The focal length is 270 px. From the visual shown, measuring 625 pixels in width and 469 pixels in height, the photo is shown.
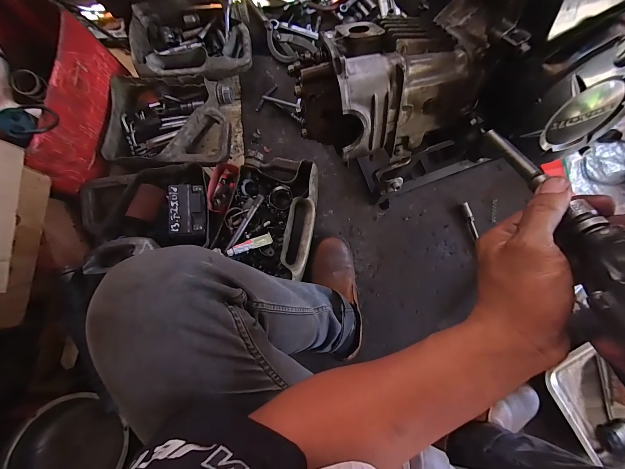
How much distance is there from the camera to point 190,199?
59.3 centimetres

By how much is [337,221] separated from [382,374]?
0.507 metres

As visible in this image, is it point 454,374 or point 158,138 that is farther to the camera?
point 158,138

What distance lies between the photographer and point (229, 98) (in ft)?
2.276

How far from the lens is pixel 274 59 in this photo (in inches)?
29.88

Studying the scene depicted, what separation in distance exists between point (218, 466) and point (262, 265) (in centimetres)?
49.3

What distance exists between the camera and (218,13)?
0.743m

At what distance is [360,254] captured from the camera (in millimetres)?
691

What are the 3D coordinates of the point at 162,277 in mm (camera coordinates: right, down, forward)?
(-134, 39, 245)

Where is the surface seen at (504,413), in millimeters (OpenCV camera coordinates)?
(399, 370, 565)

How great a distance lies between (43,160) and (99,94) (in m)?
0.205

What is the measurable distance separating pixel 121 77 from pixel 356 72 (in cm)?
71.5

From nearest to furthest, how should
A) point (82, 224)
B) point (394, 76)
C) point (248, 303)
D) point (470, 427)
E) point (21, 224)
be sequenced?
point (394, 76), point (248, 303), point (21, 224), point (470, 427), point (82, 224)

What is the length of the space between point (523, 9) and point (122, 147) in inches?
32.70

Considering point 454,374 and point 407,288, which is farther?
point 407,288

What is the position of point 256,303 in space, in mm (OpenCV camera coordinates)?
(-63, 77, 307)

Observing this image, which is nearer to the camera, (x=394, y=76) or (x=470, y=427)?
(x=394, y=76)

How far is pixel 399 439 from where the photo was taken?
20.7 centimetres

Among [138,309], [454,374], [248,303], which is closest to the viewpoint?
[454,374]

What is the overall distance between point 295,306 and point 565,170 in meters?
0.716

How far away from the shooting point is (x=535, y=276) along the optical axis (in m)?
0.179

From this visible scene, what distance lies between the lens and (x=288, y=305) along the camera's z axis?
0.367 meters

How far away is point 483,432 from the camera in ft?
1.651
